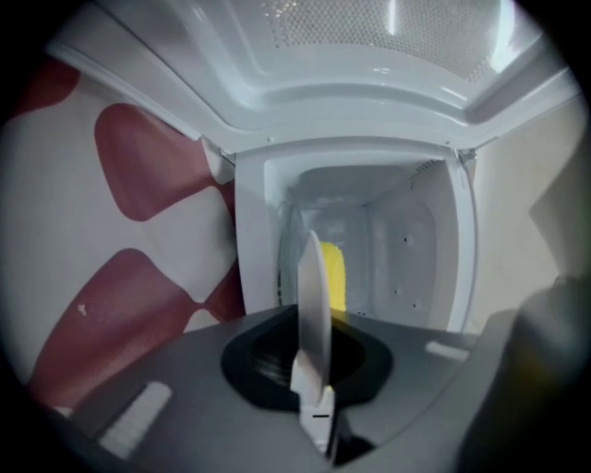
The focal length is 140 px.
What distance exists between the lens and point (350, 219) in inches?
13.87

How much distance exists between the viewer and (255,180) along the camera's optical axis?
4.51 inches

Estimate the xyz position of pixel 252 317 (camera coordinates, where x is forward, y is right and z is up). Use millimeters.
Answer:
(76, -28, -50)

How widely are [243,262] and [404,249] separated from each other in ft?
0.822

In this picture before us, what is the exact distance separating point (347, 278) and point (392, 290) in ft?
0.419

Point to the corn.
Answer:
[334, 278]

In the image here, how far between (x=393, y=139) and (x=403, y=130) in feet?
0.038

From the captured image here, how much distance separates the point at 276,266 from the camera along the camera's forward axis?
124 millimetres

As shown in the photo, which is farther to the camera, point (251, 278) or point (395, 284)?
point (395, 284)

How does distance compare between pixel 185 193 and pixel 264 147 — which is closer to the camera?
pixel 185 193

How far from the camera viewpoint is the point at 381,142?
0.303 ft

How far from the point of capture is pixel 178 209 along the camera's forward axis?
6.4 cm

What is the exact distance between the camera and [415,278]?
0.179 m

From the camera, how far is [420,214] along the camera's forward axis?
0.154m

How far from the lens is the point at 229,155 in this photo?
107mm

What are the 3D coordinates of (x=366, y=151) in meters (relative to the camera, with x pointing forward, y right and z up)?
(0.102, 0.059, 0.073)

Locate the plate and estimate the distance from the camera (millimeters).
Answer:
[314,304], 85 millimeters

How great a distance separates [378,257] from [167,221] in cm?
37.8

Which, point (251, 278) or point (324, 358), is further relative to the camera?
point (251, 278)
